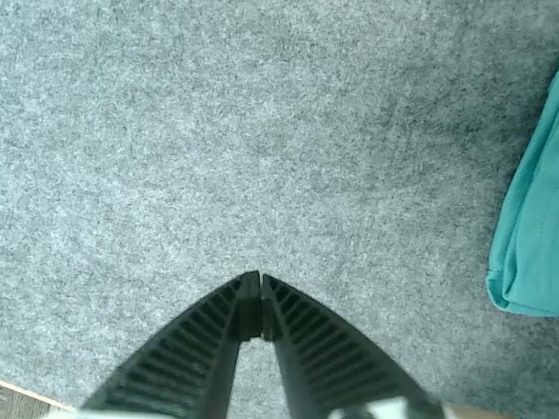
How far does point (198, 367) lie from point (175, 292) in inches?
7.15

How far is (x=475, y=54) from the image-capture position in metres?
0.221

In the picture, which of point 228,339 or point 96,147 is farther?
point 96,147

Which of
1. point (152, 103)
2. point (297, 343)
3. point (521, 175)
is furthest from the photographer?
point (152, 103)

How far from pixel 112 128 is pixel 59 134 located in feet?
0.113

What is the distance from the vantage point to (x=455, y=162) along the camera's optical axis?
0.757 feet

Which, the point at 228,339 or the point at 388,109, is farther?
the point at 388,109

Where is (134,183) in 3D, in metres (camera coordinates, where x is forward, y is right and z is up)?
(0.260, -0.087, 0.016)

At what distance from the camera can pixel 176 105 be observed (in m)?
0.250

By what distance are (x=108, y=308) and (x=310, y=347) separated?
21.4 centimetres

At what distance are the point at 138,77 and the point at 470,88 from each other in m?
0.184

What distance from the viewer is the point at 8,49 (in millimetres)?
259

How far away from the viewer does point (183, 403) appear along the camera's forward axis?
83 mm

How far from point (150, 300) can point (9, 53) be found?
0.171 metres

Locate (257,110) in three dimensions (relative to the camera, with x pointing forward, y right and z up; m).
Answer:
(0.243, -0.012, 0.056)

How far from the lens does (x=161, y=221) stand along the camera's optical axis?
262mm

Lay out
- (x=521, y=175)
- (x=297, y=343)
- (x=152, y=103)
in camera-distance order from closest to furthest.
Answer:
(x=297, y=343) < (x=521, y=175) < (x=152, y=103)

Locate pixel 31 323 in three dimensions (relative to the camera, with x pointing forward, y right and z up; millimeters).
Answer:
(285, -162, -75)

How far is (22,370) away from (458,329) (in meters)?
0.281

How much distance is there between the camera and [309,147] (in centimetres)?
24.1

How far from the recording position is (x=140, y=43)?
0.247m

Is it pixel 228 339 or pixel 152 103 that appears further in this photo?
pixel 152 103

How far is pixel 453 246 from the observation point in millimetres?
236
